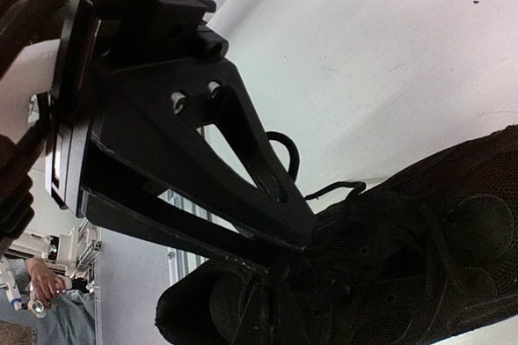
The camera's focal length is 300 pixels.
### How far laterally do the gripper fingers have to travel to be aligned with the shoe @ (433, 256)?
Just about 0.060 m to the right.

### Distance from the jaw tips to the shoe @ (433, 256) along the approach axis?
Looks like 0.009 m.

